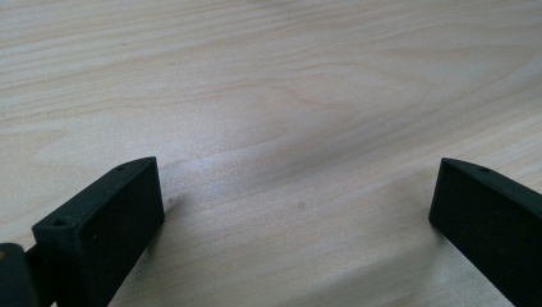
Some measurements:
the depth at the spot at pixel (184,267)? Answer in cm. 12.8 cm.
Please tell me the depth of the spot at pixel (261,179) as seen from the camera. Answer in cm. 15.0 cm.
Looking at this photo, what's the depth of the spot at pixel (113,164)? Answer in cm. 15.2 cm.
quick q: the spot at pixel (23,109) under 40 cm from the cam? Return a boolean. True
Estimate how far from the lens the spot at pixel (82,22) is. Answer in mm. 206 mm.
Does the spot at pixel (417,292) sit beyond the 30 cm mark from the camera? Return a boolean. False
